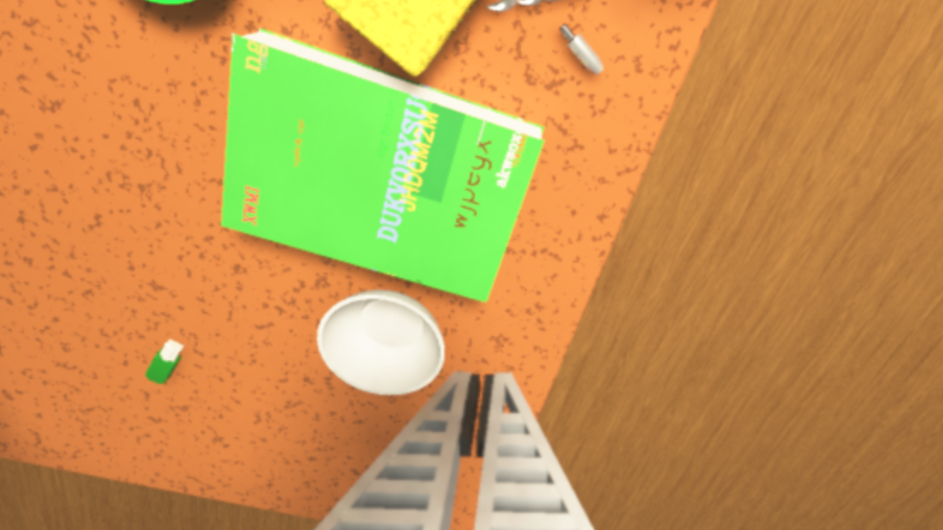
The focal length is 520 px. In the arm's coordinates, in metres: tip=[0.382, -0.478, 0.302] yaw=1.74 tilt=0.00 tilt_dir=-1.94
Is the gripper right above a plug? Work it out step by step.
Plug: at (582, 50)
Where the gripper would land: (524, 102)
Error right in the picture ≈ 0.035 m
Error up in the picture ≈ 0.036 m
Picture right, in the arm's axes = (cos(yaw), sin(yaw)) = (cos(1.74), sin(1.74)) = (-0.168, 0.986)
Picture up, in the arm's axes = (-sin(yaw), cos(yaw)) = (-0.986, -0.168)
Move = error right * picture right + error up * picture up = 0.035 * (-0.168, 0.986) + 0.036 * (-0.986, -0.168) = (-0.041, 0.028) m
New position = tip + move = (0.382, -0.478) + (-0.041, 0.028) = (0.341, -0.450) m
Distance to move = sqrt((-0.041)^2 + 0.028^2) = 0.050 m
Lined up (within 0.02 m)? 0.050 >= 0.02, so no
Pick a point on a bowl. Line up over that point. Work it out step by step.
Bowl: at (381, 342)
Where the gripper would land: (524, 102)
Error right in the picture ≈ -0.117 m
Error up in the picture ≈ -0.205 m
Picture right, in the arm's axes = (cos(yaw), sin(yaw)) = (cos(1.74), sin(1.74)) = (-0.168, 0.986)
Picture up, in the arm's axes = (-sin(yaw), cos(yaw)) = (-0.986, -0.168)
Move = error right * picture right + error up * picture up = -0.117 * (-0.168, 0.986) + (-0.205) * (-0.986, -0.168) = (0.222, -0.081) m
New position = tip + move = (0.382, -0.478) + (0.222, -0.081) = (0.604, -0.559) m
Distance to move = sqrt(0.222^2 + (-0.081)^2) = 0.236 m
Lined up before the move (within 0.02 m)? 0.236 >= 0.02, so no
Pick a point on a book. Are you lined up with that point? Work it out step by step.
Book: at (371, 165)
Where the gripper would land: (524, 102)
Error right in the picture ≈ -0.098 m
Error up in the picture ≈ -0.037 m
Picture right, in the arm's axes = (cos(yaw), sin(yaw)) = (cos(1.74), sin(1.74)) = (-0.168, 0.986)
Picture up, in the arm's axes = (-sin(yaw), cos(yaw)) = (-0.986, -0.168)
Move = error right * picture right + error up * picture up = -0.098 * (-0.168, 0.986) + (-0.037) * (-0.986, -0.168) = (0.053, -0.090) m
New position = tip + move = (0.382, -0.478) + (0.053, -0.090) = (0.435, -0.568) m
Distance to move = sqrt(0.053^2 + (-0.090)^2) = 0.104 m
Lined up (within 0.02 m)? 0.104 >= 0.02, so no
